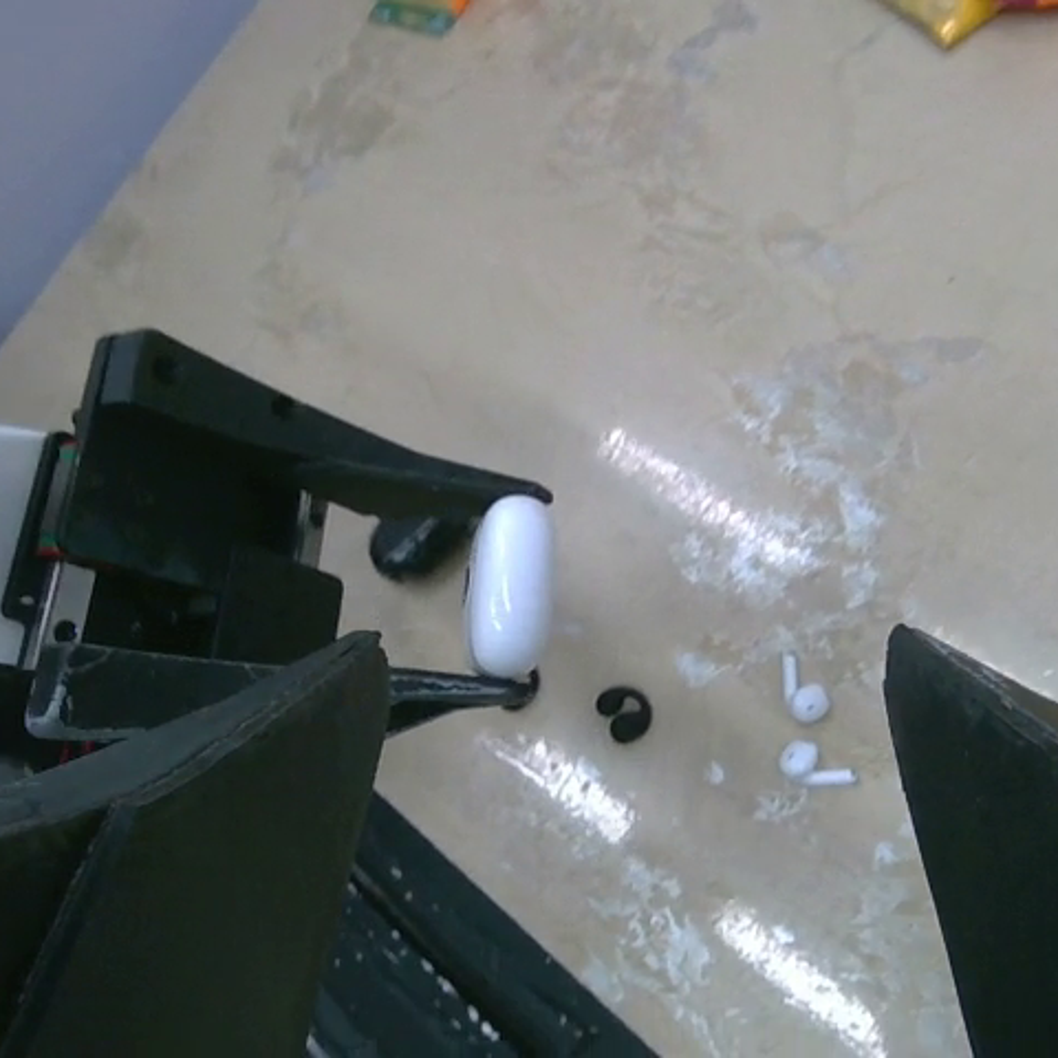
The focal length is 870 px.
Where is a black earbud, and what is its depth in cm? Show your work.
Position in the image: (631, 726)
Edge pixels: (613, 688), (640, 737)
Apparent span = √((640 − 613)² + (737 − 688)²) = 56 px
True span ≈ 2.5 cm
Depth = focal length × true span / apparent span = 870 × 2.5 / 56 = 38.8 cm
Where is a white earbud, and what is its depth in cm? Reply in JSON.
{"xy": [807, 704], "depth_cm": 36.7}
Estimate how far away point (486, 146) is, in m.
0.518
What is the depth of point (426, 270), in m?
0.506
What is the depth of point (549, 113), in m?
0.510
